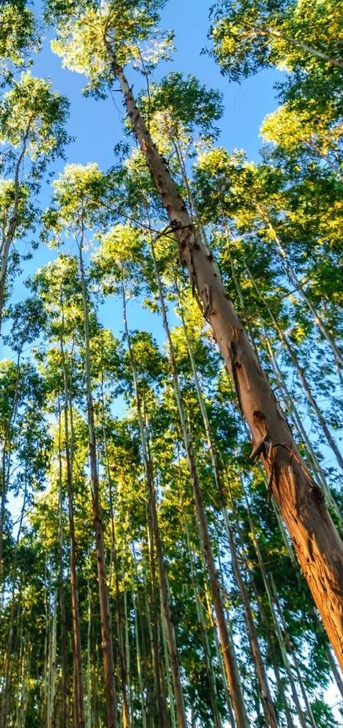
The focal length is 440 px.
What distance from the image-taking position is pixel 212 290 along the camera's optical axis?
2311mm

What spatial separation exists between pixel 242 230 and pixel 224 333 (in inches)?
329

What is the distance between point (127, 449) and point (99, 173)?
5.84 metres

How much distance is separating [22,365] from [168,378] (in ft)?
11.0

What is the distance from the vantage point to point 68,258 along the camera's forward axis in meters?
9.23

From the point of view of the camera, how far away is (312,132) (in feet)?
32.0

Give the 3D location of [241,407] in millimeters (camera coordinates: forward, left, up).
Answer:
(1911, -303, -189)

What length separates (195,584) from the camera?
7.51 metres

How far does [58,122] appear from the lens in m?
8.20

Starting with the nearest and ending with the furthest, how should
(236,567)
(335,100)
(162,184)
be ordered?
(162,184), (236,567), (335,100)

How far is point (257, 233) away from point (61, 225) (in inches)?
164

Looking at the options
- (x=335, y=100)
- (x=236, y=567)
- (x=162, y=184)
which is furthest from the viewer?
(x=335, y=100)

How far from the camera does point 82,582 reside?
33.5ft

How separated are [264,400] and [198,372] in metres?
7.79

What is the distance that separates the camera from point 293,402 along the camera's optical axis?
8251 millimetres

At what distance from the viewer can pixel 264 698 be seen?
16.7 feet

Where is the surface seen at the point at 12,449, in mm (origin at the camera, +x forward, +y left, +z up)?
(9408, 3395, -1841)

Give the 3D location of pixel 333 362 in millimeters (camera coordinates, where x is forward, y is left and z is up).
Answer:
(9309, -3398, 22)

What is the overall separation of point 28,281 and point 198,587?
7.56 m

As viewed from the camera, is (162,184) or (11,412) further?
(11,412)

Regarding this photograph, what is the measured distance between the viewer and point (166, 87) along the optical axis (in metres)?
7.97

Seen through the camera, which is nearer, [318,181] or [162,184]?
[162,184]

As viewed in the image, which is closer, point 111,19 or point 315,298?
point 111,19
